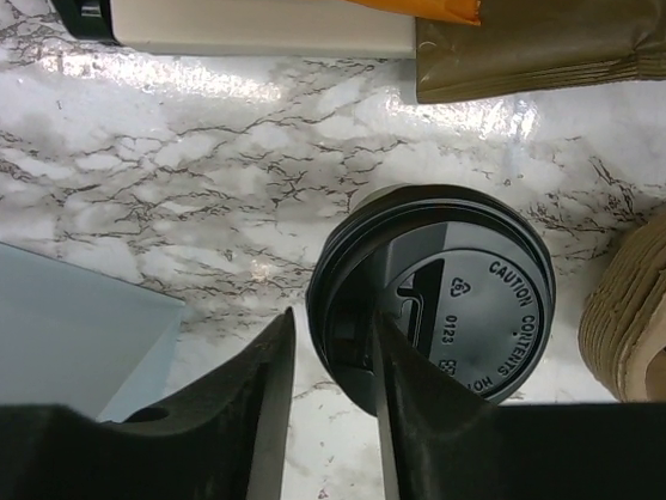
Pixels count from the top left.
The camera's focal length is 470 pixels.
- Estimate the camera's range to the counter at pixel (206, 212). I need it in m.
= 0.271
- Quick one: depth of the spot at pixel (356, 410), in m?
= 0.306
- Measured from the camera, is the spot at pixel (148, 309) farther than the spot at pixel (338, 270)?
= Yes.
- How much distance separates the camera from the spot at pixel (275, 419), in m?
= 0.103
